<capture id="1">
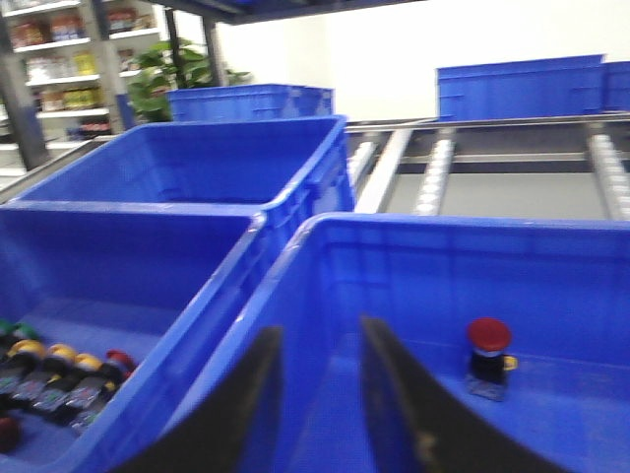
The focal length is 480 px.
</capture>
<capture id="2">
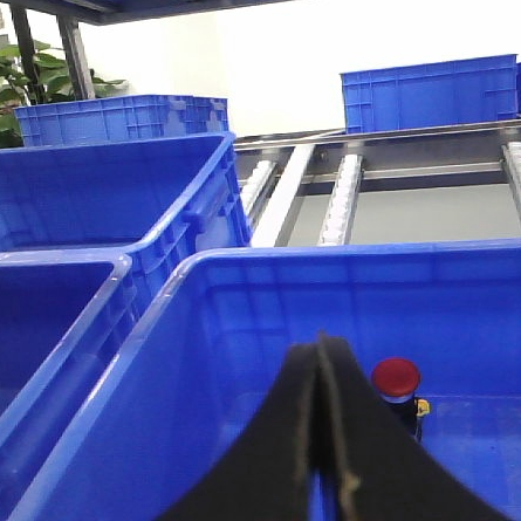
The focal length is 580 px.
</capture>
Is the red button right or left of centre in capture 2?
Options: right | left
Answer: right
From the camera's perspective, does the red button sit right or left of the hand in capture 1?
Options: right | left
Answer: right
